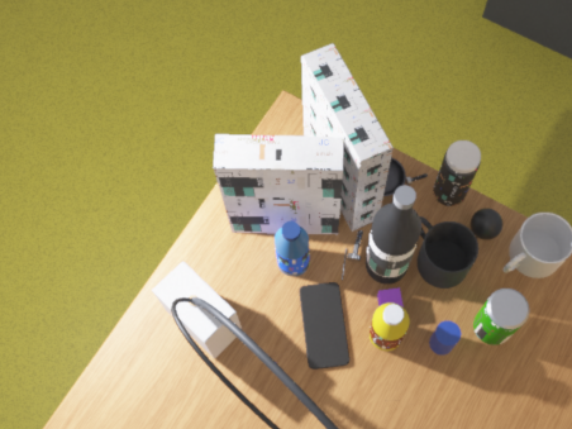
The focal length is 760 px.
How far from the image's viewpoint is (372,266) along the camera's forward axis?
128.2 centimetres

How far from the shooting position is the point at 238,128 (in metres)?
2.476

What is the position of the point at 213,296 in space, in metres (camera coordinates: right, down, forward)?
(-0.114, 0.130, 1.199)

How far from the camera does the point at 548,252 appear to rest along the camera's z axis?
4.381ft

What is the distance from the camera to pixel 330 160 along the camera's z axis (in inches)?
44.36

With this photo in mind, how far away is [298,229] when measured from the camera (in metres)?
1.206

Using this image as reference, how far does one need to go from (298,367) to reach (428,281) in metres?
0.271

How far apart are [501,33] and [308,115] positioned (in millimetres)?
1512

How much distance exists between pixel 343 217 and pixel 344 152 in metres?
0.231

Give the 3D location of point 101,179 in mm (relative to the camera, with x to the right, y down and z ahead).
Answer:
(-582, -112, 2424)

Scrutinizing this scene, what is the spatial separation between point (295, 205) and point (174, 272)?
22.4cm

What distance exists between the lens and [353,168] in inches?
45.75

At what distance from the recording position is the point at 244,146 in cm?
114.1

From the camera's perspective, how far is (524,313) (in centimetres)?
117.6

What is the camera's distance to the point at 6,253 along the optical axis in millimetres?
2339

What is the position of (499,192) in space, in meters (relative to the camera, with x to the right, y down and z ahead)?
(0.666, -0.067, 2.356)

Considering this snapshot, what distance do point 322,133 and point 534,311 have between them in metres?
0.479
